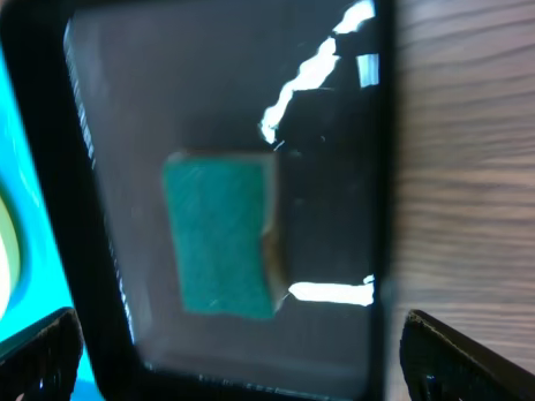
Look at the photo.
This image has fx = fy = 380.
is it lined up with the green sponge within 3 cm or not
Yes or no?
yes
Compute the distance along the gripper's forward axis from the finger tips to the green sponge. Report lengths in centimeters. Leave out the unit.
10.3
